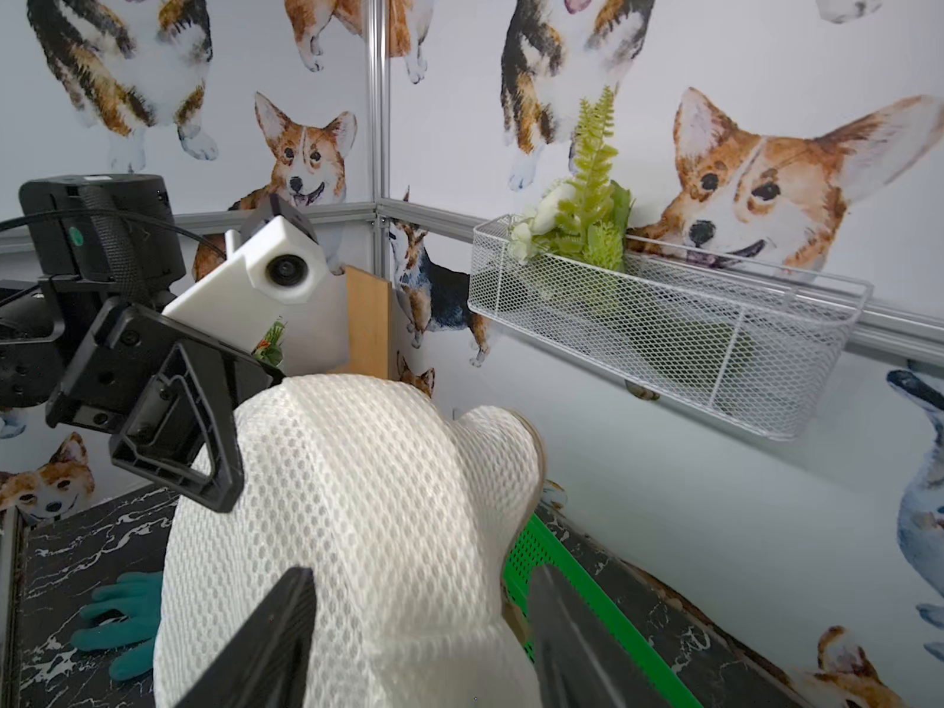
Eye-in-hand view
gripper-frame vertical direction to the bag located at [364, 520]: down
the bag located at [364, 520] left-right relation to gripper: left
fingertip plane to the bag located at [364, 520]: 4 centimeters
